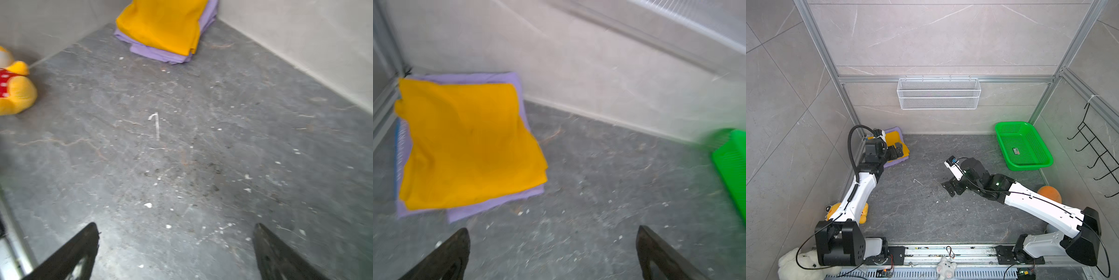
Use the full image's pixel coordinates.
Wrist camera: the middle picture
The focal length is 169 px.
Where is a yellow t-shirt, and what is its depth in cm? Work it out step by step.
Pixel: (469, 141)
Edges: (468, 84), (474, 203)
Size in the image = √((474 − 468)² + (203 − 84)²) = 119 px
Actual size ≈ 20.9 cm
Distance = focal length × actual size ÷ size in the image = 169 × 20.9 ÷ 119 = 29.7 cm
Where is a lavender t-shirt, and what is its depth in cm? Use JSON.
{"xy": [484, 206], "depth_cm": 30.0}
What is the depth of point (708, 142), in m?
0.61
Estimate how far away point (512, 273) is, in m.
0.27
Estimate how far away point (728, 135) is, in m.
0.58
